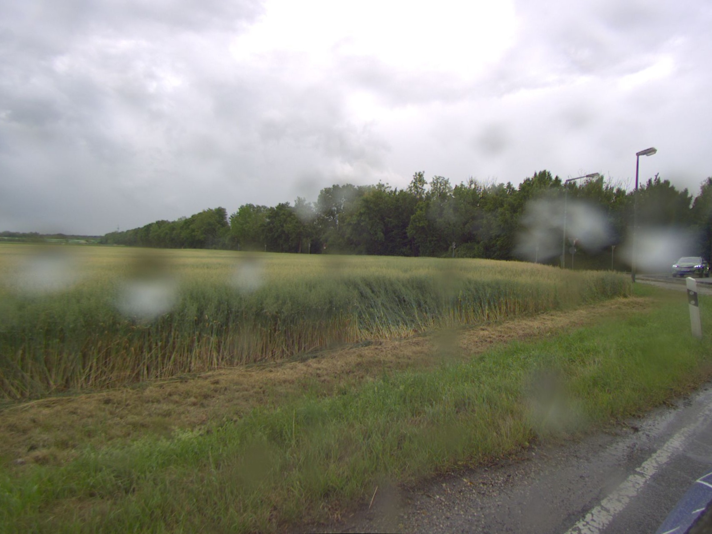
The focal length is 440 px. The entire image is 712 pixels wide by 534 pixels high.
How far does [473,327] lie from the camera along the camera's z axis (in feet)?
31.4

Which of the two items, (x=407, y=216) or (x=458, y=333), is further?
(x=407, y=216)

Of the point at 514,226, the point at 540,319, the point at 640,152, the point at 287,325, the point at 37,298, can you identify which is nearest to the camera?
the point at 37,298

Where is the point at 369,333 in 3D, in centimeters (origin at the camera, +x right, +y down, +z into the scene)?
(25, 123, 849)

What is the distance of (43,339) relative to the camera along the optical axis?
17.7ft

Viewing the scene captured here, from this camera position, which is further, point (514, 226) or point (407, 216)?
point (407, 216)

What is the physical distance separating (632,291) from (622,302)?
3651 mm

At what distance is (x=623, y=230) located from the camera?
49.1 metres

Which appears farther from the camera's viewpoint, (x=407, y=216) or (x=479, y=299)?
(x=407, y=216)

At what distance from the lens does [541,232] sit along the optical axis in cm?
5398

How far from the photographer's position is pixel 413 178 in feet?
241

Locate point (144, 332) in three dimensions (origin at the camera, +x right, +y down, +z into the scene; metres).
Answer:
(-2.82, 0.84, 5.91)

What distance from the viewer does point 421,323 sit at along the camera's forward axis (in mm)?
9477

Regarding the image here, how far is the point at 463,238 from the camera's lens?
69.6 metres

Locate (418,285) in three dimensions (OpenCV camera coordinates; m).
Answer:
(1.60, 0.45, 11.25)

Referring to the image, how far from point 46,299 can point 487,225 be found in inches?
2419

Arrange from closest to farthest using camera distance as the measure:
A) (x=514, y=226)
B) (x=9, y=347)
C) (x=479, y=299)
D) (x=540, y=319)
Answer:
(x=9, y=347)
(x=540, y=319)
(x=479, y=299)
(x=514, y=226)

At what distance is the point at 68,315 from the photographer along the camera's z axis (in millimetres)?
5254

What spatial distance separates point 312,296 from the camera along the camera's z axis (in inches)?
283

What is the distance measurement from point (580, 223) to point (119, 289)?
56.5 m

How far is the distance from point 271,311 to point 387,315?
3.54 meters

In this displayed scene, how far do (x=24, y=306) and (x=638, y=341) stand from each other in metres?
8.03

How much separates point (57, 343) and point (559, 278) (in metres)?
13.0
